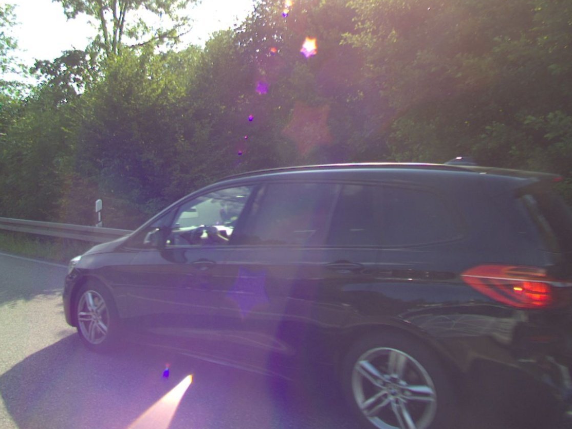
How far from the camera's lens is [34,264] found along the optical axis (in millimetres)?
9711

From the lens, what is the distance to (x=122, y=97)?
11.6 m

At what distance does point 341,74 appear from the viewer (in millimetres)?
12498

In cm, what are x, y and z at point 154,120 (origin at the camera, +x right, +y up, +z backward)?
(-311, 214, -1175)

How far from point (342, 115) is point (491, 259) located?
8.75m

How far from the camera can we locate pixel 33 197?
1485 centimetres

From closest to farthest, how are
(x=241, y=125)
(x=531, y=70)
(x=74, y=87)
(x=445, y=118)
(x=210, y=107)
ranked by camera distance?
(x=531, y=70)
(x=445, y=118)
(x=241, y=125)
(x=210, y=107)
(x=74, y=87)

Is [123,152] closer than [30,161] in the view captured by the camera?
Yes

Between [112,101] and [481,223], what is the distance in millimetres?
10300

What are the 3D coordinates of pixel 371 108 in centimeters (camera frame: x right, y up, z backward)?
(217, 269, -1358)

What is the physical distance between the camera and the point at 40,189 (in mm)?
14795

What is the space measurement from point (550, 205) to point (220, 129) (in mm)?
12250

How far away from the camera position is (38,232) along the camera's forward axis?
11581 millimetres

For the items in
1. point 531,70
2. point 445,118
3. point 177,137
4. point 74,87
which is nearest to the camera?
point 531,70

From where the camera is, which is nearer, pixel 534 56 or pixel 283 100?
pixel 534 56

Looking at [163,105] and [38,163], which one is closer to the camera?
[163,105]

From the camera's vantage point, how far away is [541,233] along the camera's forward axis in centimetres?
292

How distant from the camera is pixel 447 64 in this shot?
914 cm

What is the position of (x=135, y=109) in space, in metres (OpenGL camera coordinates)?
(-3.67, 2.49, -12.10)

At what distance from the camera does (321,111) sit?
12.3 m

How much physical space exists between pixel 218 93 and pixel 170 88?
2.80 meters

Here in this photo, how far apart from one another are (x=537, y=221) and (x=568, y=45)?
514cm

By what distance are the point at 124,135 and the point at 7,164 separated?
5.66m
